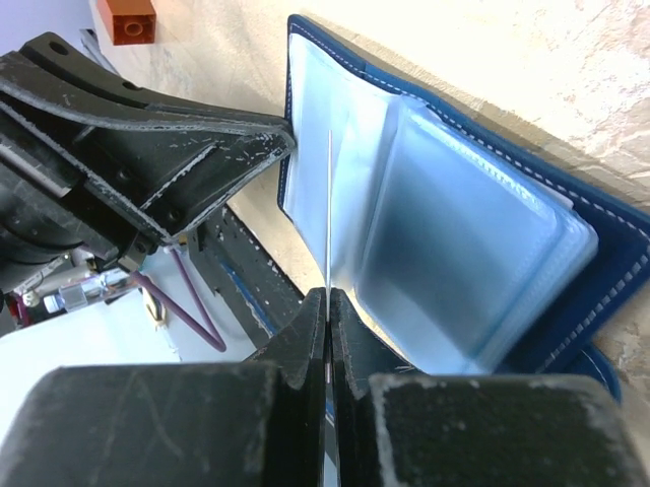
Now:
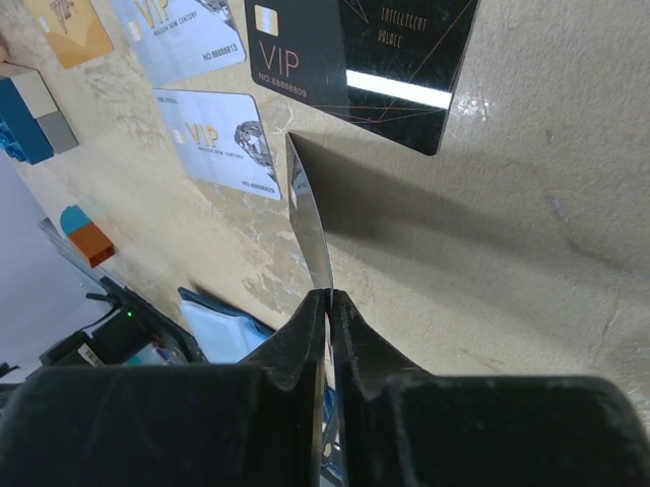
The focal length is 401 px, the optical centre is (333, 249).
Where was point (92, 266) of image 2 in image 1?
[117, 42]
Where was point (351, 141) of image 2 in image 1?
out of view
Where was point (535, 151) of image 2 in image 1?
out of view
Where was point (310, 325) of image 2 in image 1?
on the gripper
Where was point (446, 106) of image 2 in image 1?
out of view
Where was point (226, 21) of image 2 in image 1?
out of view
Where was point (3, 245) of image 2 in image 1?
[28, 35]
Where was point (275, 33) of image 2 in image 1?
out of view
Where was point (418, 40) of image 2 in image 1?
out of view
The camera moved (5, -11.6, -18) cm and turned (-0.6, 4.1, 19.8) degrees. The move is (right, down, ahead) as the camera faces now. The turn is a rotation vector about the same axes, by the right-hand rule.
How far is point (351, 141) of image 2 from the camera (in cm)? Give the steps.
In image 1: out of view, so can't triangulate
Depth by eye: about 15.2 cm
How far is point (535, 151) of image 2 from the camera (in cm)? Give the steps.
In image 1: out of view, so can't triangulate
Depth by eye: about 11.2 cm
